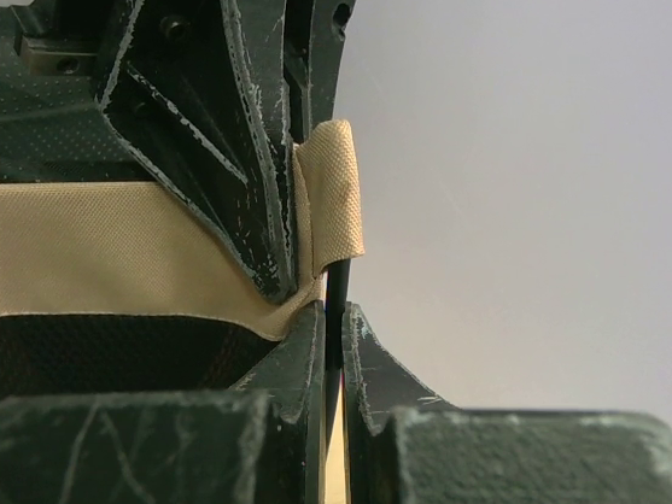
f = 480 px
distance camera the thin black pole seen at column 338, row 287
Answer in a sentence.
Answer:
I'd say 13.2 cm.
Say whether the surface at column 384, row 36 sits closer to the lens than the surface at column 127, row 291 does. Reply YES or NO.
Answer:
NO.
What is the direct line distance between the surface at column 577, row 394 and the thin black pole seen at column 338, row 287? Tell me briefly.
Answer:
Straight line: 52.2 cm.
